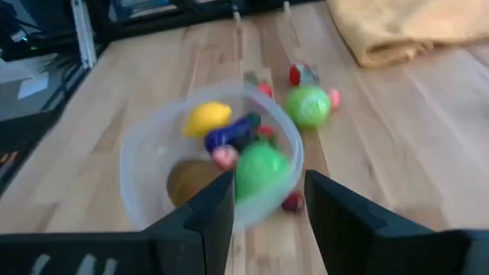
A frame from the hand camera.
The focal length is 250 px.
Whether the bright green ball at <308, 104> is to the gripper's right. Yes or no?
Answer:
Yes.
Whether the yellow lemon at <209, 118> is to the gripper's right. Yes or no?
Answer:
No.
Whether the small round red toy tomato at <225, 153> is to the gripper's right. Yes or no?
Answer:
No.
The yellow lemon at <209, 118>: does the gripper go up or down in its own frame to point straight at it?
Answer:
Down.
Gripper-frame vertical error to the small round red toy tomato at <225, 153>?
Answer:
Down by 3.7 cm.
